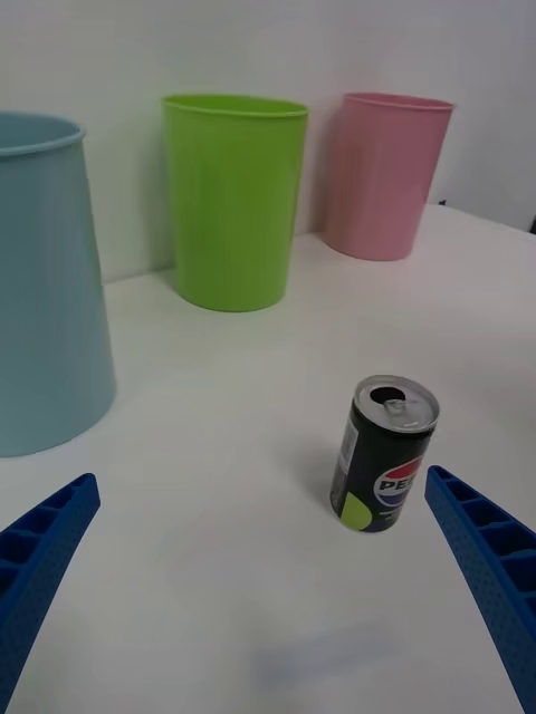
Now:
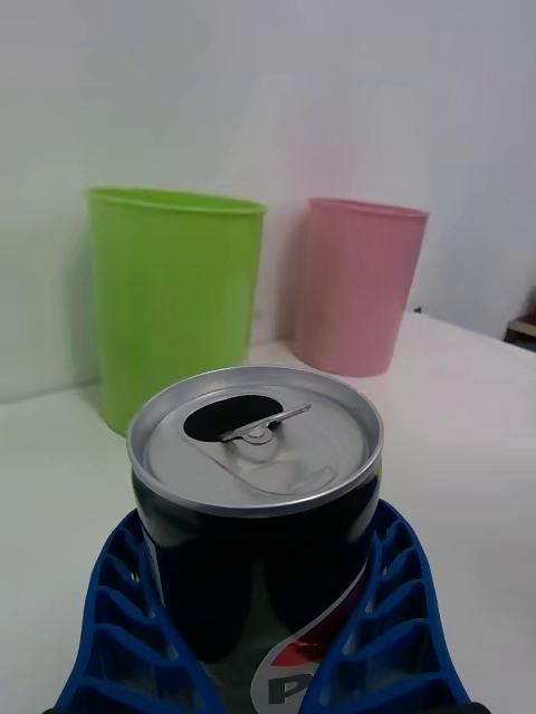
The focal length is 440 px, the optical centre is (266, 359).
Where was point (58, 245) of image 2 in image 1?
[136, 149]
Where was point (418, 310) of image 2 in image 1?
[442, 203]
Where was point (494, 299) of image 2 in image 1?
[519, 190]
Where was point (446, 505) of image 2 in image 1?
[447, 350]
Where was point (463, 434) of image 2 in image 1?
[469, 304]
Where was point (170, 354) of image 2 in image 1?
[236, 236]
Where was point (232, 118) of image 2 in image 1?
[275, 19]
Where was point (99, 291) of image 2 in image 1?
[178, 187]
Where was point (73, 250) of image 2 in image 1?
[147, 152]
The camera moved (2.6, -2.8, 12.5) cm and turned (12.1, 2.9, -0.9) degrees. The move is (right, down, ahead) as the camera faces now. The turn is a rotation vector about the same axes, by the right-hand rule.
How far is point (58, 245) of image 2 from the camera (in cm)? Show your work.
Same point in image 1: (136, 149)
Lens distortion: small
Corrected for the turn = (136, 149) rotated by (-12.1, -2.9, 0.9) degrees = (124, 250)
Disparity in x = 124 - 58 = 66 px
Pixels from centre = 124 - 266 = -142 px
Depth = (focal length × move right - pixels from centre × move ahead) / disparity = (440 × 2.6 - (-142) × 12.5) / 66 = (1144 - (-1775)) / 66 = 2919 / 66 = 44.2 cm
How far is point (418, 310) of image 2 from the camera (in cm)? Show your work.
Same point in image 1: (442, 203)
Lens distortion: small
Corrected for the turn = (442, 203) rotated by (-12.1, -2.9, 0.9) degrees = (410, 306)
Disparity in x = 410 - 418 = -8 px, too small to triangulate
Estimated depth ≈ 95.2 cm
